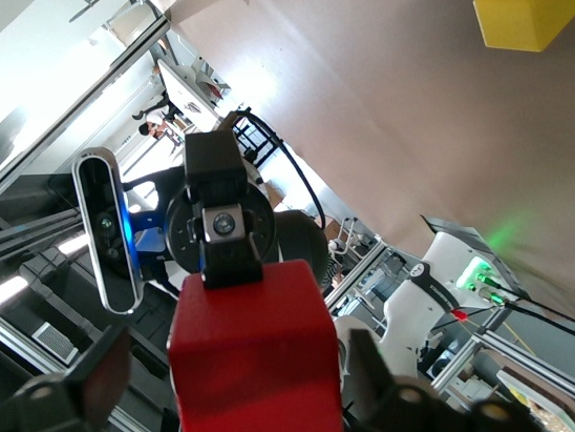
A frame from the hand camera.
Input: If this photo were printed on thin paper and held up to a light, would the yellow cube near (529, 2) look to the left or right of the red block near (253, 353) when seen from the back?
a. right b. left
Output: b
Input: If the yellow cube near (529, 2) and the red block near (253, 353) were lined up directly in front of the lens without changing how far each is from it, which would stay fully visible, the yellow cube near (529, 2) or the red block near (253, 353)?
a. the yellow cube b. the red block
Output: b
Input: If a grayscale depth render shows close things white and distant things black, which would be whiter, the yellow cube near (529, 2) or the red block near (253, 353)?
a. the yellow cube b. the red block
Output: b
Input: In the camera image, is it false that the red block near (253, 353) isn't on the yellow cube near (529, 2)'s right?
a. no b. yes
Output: a
